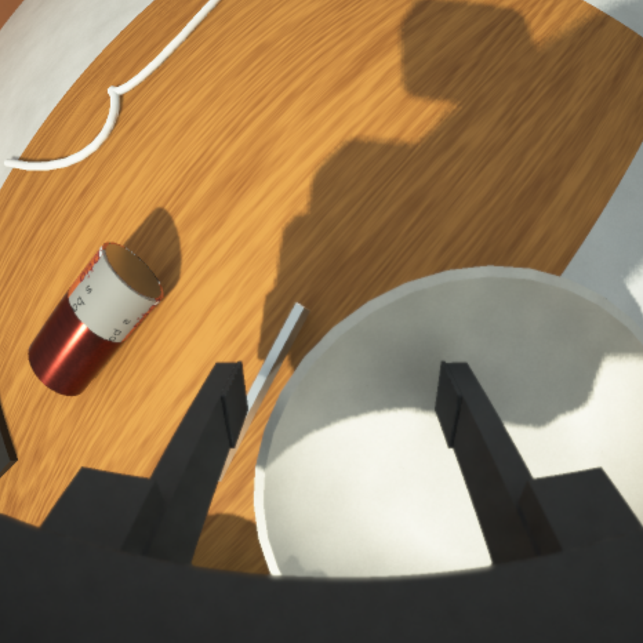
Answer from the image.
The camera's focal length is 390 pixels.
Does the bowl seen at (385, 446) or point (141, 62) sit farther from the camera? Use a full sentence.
Looking at the bowl seen at (385, 446) and point (141, 62), the one further back is point (141, 62).

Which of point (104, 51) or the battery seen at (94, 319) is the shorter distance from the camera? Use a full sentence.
In this photo, of point (104, 51) and the battery seen at (94, 319), the one closer to the camera is the battery seen at (94, 319).

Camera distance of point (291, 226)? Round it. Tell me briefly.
Looking through the camera, point (291, 226) is about 14 centimetres away.

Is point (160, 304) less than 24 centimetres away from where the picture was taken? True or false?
true

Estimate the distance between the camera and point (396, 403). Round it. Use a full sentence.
Judging by eye, point (396, 403) is 12 centimetres from the camera.

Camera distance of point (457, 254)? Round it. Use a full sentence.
Relative to the camera, point (457, 254) sits at a depth of 13 centimetres.

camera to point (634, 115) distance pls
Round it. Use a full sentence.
The estimated depth of point (634, 115) from the camera is 11 centimetres.

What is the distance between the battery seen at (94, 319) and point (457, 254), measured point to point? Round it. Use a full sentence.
The Euclidean distance from the battery seen at (94, 319) to point (457, 254) measures 13 centimetres.

